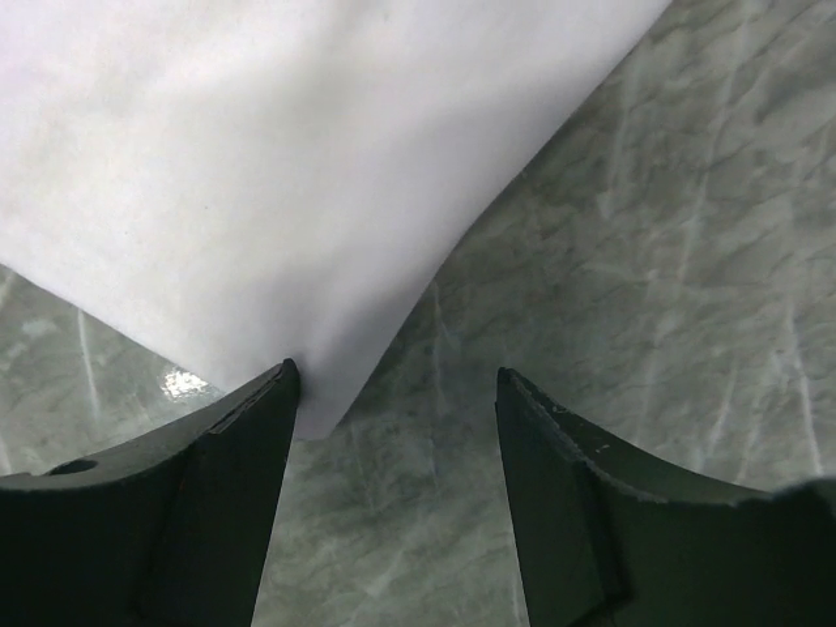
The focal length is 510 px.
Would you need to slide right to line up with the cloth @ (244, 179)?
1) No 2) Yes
1) No
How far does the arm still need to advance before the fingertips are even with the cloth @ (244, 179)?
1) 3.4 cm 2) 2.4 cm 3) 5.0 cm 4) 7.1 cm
1) 3.4 cm
